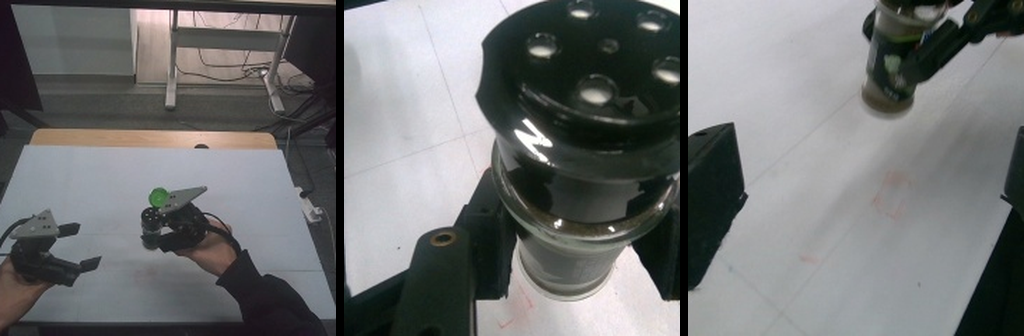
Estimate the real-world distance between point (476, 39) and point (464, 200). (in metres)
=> 0.20 meters.
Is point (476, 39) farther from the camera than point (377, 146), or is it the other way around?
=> Point (476, 39).
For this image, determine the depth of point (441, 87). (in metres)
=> 0.31 meters.
